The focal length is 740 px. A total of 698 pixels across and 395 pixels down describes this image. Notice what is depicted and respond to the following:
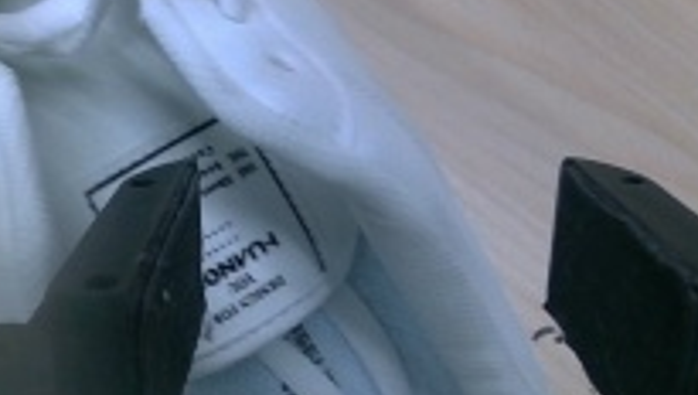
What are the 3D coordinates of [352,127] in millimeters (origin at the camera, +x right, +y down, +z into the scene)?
(0, -12, 122)

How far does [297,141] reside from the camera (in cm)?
11.9

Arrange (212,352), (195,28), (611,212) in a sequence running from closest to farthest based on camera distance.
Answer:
(611,212) < (195,28) < (212,352)

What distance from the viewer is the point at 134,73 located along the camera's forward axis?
142 millimetres

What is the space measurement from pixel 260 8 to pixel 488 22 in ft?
0.386

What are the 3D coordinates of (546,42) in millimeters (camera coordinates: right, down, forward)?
(60, -48, 229)

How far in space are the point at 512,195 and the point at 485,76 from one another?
0.037 meters

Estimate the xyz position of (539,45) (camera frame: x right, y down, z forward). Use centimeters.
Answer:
(5.8, -4.7, 22.9)

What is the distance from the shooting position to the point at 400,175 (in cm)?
12.4

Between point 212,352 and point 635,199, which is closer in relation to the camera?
point 635,199

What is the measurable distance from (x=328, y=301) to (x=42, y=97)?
0.232 feet

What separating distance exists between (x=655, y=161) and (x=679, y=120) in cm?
1.5

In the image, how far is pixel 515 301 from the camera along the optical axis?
0.216m

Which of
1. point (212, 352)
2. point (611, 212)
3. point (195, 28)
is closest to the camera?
point (611, 212)

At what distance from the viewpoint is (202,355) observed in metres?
0.145

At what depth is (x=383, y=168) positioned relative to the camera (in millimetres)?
123

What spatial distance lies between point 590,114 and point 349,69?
11.9 cm

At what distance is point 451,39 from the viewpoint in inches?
8.94

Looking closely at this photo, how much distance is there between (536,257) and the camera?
8.58 inches

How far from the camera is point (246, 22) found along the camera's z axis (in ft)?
0.416

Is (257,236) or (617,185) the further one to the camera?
(257,236)

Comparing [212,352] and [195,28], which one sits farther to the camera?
[212,352]
